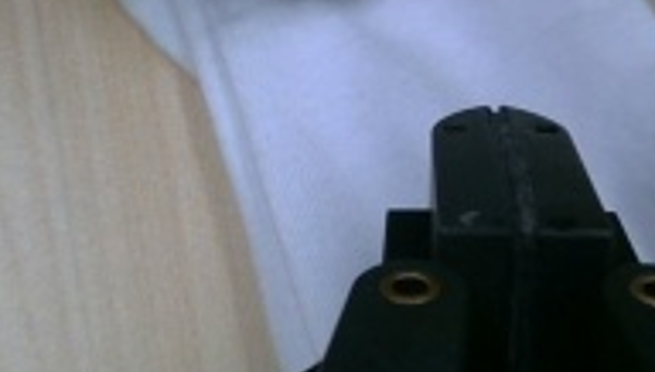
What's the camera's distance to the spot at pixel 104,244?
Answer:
I'd say 14.7 cm.
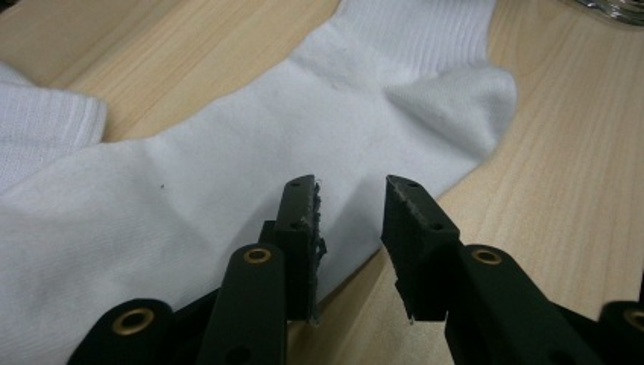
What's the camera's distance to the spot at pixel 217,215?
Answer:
I'd say 11.3 cm.
